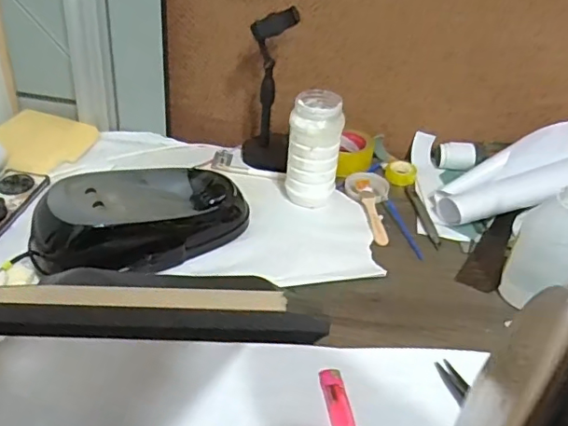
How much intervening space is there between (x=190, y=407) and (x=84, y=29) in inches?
25.58

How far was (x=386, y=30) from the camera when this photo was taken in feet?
2.93

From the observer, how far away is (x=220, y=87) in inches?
38.92

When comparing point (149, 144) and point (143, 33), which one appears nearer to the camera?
point (143, 33)

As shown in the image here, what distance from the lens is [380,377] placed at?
0.59m

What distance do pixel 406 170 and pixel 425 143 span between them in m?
0.09

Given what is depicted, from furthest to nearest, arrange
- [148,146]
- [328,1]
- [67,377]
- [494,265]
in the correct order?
[148,146] > [328,1] > [494,265] > [67,377]

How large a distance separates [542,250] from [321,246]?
0.28m

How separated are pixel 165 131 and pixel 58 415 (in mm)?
560

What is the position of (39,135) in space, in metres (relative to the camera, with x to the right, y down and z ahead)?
(-0.425, -0.135, 0.912)

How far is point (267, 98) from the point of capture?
2.969 feet

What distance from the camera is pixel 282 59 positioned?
3.101 feet

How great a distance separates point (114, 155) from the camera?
930 millimetres

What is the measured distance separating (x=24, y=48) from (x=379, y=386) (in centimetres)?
82.7

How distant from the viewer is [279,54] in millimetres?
940

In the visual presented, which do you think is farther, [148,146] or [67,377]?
[148,146]

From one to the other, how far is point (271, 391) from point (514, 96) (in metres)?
0.67

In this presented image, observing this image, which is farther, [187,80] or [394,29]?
[187,80]

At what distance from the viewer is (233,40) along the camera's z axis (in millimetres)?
938

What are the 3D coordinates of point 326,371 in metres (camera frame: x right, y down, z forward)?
(0.047, 0.177, 0.598)

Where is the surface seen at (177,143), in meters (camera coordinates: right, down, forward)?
(-0.199, -0.131, 0.991)

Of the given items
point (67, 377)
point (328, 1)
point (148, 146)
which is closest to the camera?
point (67, 377)

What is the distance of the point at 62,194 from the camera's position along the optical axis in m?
0.67
